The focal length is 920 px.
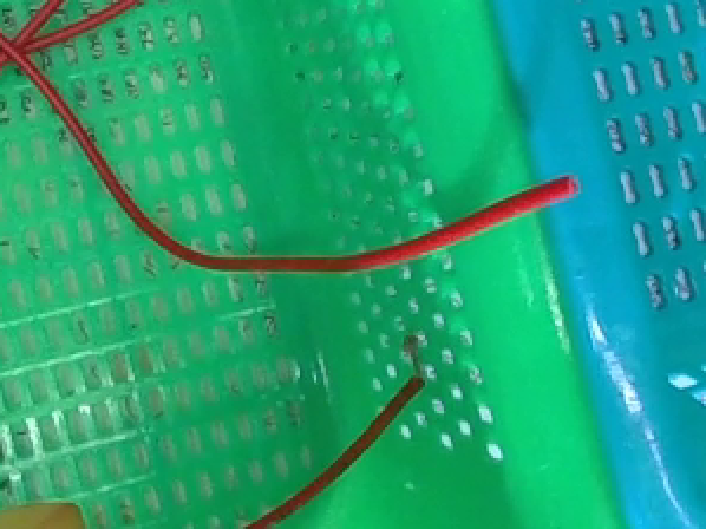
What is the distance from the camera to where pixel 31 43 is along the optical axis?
0.237 m

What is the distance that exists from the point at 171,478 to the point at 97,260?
0.058m

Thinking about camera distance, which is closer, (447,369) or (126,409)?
(447,369)

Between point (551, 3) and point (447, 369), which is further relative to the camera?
point (447, 369)

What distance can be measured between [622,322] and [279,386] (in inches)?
4.57

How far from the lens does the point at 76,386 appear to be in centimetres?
23.9

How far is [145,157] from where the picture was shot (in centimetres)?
24.3

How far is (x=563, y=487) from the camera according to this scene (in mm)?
155

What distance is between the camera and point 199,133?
0.244 meters

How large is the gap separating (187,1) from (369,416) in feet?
0.391

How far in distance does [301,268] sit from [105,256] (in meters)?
0.059

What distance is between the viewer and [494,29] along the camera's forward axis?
0.499 feet

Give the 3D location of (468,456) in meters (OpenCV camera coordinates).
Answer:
(0.023, 0.037, 0.180)

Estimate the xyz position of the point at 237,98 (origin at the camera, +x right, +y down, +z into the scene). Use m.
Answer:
(-0.030, -0.044, 0.245)

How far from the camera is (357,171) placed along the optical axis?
0.675 feet

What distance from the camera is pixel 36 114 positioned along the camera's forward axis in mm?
240

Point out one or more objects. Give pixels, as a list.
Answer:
- red cable (357, 260)

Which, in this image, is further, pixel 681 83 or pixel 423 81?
pixel 681 83
